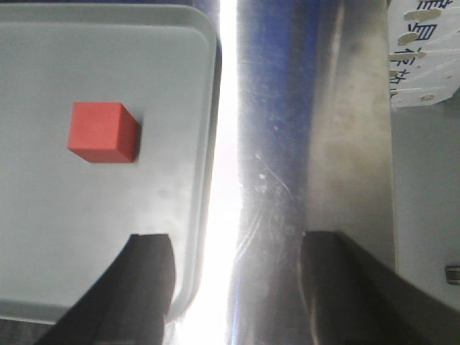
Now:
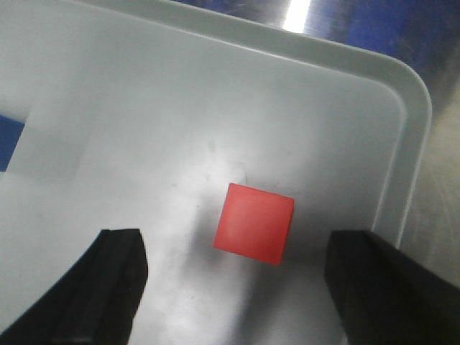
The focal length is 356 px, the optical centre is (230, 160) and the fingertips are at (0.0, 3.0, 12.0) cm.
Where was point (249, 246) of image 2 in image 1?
[92, 141]
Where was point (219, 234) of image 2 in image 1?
[70, 137]
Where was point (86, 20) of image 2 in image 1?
out of view
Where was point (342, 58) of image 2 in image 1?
[157, 16]
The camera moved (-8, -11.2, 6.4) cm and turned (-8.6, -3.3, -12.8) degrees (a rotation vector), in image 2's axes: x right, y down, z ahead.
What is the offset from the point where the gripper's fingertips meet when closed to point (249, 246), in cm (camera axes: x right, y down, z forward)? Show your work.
In image 1: (92, 141)
Lens distortion: small
With the camera's turn undone = (92, 141) rotated by (8.6, 3.3, 12.8) degrees = (125, 60)
Disparity in y = 60 - 246 = -186 px
Pixels from centre = 60 - 160 = -100 px
Depth = (focal length × move down - pixels from centre × move ahead) / disparity = (356 × (-11.2) - (-100) × 6.4) / (-186) = (-3987.2 - (-640)) / (-186) = -3347.2 / (-186) = 18.0 cm
Right of the camera = (x - centre x) × depth / focal length = (249 - 230) × 18.0 / 356 = 1.0 cm
Down from the camera = (y - centre y) × depth / focal length = (246 - 160) × 18.0 / 356 = 4.3 cm
From the fingertips = (right, down, depth) - fingertips = (1.0, 4.3, 18.0) - (0.0, 3.0, 12.0) = (1.0, 1.3, 6.0) cm
Between the fingers? no
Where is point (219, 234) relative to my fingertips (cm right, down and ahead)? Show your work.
In image 1: (70, 137)
Lens distortion: small
With the camera's turn undone = (70, 137) rotated by (8.6, 3.3, 12.8) degrees = (105, 51)
Disparity in y = 51 - 234 = -183 px
Pixels from centre = 51 - 160 = -109 px
Depth = (focal length × move down - pixels from centre × move ahead) / disparity = (356 × (-11.2) - (-109) × 6.4) / (-183) = (-3987.2 - (-697.6)) / (-183) = -3289.6 / (-183) = 18.0 cm
Right of the camera = (x - centre x) × depth / focal length = (219 - 230) × 18.0 / 356 = -0.6 cm
Down from the camera = (y - centre y) × depth / focal length = (234 - 160) × 18.0 / 356 = 3.7 cm
From the fingertips = (right, down, depth) - fingertips = (-0.6, 3.7, 18.0) - (0.0, 3.0, 12.0) = (-0.6, 0.7, 6.0) cm
Between the fingers? no
